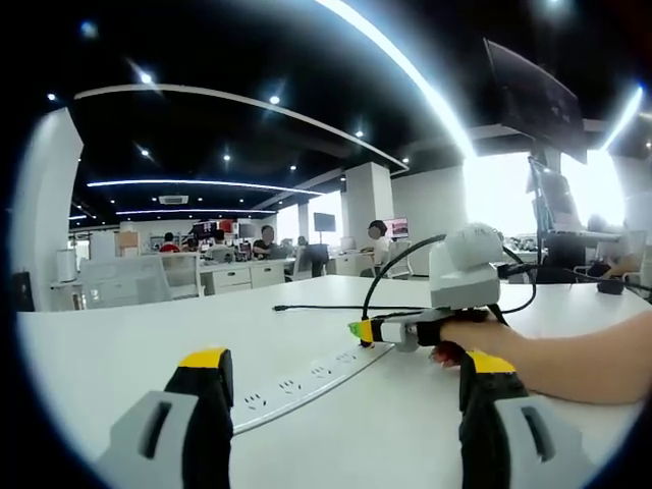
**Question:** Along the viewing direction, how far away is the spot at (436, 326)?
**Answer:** 19.9 centimetres

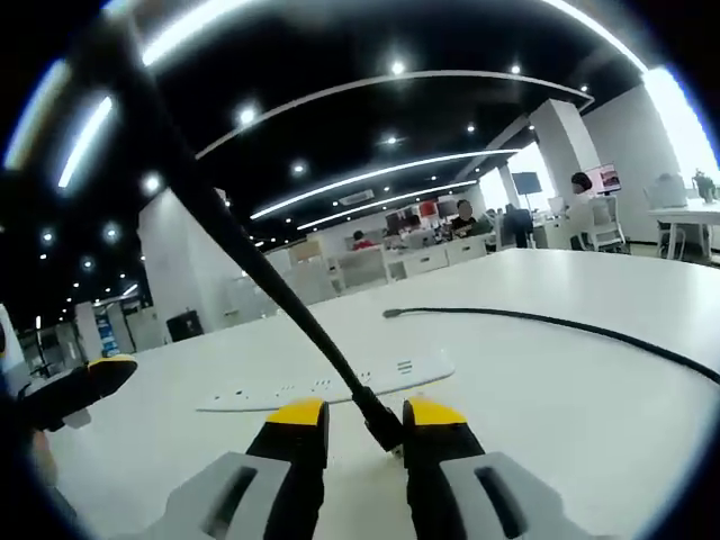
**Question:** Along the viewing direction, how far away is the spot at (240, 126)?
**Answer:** 192.9 centimetres

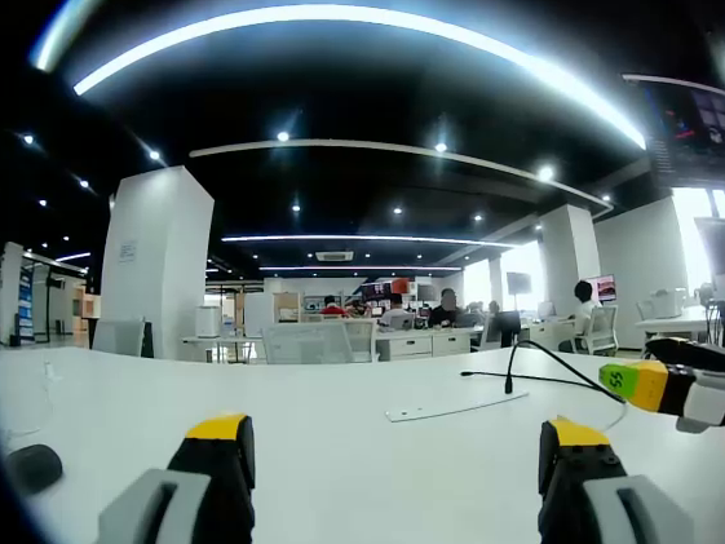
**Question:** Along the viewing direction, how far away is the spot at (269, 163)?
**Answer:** 320.1 centimetres

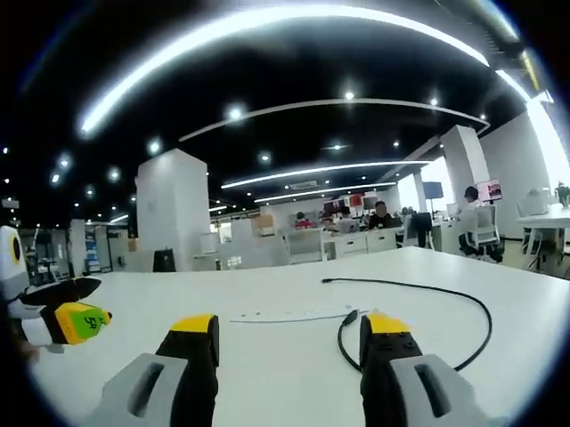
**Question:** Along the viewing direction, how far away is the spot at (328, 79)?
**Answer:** 201.1 centimetres

